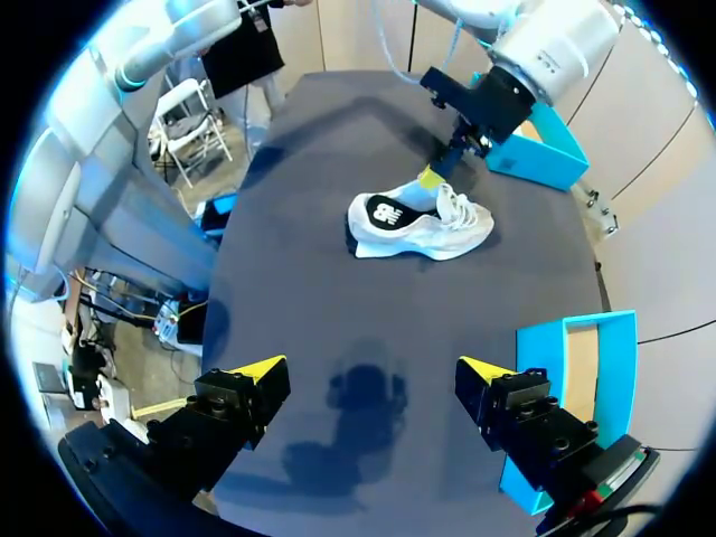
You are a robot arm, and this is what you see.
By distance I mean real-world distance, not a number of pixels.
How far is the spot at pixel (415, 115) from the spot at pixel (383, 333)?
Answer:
629 mm
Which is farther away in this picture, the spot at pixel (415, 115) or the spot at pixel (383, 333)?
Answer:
The spot at pixel (415, 115)
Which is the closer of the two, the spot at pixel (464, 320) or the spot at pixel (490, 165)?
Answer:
The spot at pixel (464, 320)
